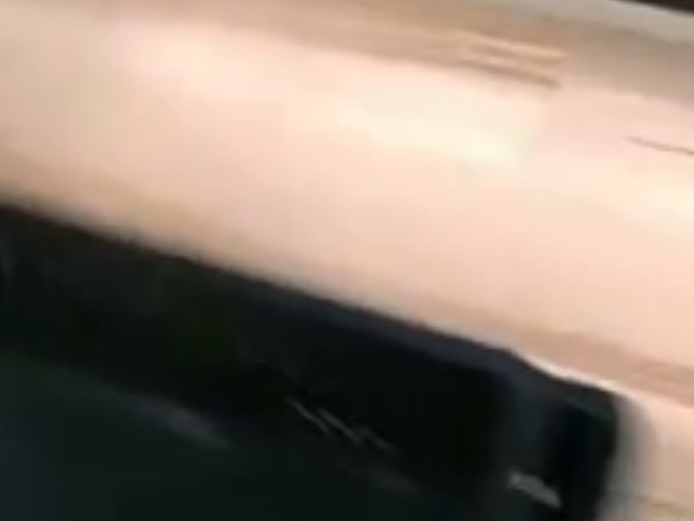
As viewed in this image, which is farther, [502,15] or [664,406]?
[502,15]

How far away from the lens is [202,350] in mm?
232

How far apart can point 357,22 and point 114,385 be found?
0.113 meters

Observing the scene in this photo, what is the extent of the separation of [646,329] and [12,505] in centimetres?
14.7

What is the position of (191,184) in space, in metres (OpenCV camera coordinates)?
(-0.038, -0.019, 0.299)

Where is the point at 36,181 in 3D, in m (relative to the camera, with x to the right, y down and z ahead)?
(-0.080, -0.020, 0.315)

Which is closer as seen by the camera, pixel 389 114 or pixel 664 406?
pixel 664 406

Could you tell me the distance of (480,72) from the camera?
28.7 centimetres

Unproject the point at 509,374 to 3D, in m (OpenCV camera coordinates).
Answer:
(0.027, 0.019, 0.184)

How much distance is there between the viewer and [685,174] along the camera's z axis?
0.258 m

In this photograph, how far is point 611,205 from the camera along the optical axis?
0.854ft

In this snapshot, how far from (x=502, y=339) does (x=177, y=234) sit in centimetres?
8.8

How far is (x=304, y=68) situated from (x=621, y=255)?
0.329 feet

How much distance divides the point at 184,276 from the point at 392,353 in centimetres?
4.3

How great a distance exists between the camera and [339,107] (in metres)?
0.296

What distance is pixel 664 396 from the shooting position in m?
0.237

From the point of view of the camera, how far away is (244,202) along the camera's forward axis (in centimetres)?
29.2

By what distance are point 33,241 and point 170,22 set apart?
0.380ft

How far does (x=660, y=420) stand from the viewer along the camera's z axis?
23.5cm

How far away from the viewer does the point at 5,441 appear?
0.268 metres

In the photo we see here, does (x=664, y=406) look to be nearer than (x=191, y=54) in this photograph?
Yes
